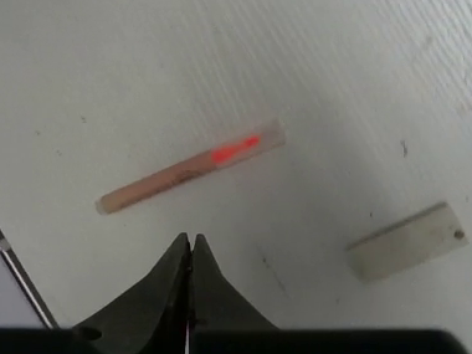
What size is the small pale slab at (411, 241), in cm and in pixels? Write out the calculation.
Physical span ≈ 5.3 cm
Opposite edges: (351, 267), (457, 222)
Span in the image = sqrt((457 - 351)^2 + (267 - 222)^2) = 115 px
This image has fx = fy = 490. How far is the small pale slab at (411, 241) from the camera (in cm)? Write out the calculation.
Depth = focal length * physical span / span in the image = 490 * 5.3 / 115 = 22.6 cm
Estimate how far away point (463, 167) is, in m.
0.225
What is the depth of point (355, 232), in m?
0.249
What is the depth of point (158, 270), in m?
0.113
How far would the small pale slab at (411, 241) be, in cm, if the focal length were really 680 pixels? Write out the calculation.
Depth = focal length * physical span / span in the image = 680 * 5.3 / 115 = 31.3 cm
